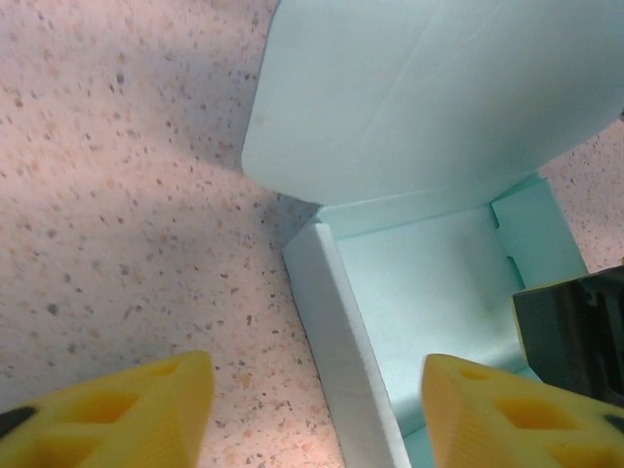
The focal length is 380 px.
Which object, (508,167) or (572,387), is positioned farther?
(508,167)

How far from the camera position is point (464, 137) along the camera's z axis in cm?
14.5

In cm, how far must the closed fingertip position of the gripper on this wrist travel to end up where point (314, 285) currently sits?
6.2

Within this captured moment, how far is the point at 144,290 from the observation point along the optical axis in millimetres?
151

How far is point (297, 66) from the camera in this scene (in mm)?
88

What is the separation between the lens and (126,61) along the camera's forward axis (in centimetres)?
17.7

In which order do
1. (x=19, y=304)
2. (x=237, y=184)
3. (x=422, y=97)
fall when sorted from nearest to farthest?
1. (x=422, y=97)
2. (x=19, y=304)
3. (x=237, y=184)

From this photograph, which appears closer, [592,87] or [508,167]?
[592,87]

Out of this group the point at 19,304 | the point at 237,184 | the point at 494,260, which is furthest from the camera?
the point at 494,260

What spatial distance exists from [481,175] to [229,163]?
4.85 inches

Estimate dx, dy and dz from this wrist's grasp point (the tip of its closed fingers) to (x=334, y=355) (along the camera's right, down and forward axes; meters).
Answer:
(0.008, 0.014, 0.057)

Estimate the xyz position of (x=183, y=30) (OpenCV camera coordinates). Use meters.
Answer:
(-0.066, -0.105, 0.194)

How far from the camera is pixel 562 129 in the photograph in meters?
0.175

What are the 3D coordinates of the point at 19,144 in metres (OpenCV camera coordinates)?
(-0.116, -0.035, 0.149)

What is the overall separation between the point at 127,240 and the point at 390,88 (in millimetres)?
117

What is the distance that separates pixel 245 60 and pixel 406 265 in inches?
5.53

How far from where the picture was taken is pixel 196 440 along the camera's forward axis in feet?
0.278

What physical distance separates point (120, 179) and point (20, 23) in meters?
0.081

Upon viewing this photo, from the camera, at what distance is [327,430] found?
0.534 feet

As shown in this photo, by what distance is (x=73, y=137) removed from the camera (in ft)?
0.517

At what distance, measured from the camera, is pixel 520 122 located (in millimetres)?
152

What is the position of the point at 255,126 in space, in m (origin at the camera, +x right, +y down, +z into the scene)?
(-0.015, -0.028, 0.099)

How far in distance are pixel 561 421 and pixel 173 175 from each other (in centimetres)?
16.0

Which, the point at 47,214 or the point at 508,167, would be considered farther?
the point at 508,167

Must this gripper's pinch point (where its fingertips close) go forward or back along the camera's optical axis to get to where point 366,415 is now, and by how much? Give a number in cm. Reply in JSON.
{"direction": "forward", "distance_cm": 4.5}

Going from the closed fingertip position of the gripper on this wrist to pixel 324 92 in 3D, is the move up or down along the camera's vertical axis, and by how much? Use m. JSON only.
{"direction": "up", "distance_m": 0.070}

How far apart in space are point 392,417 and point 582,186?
270mm
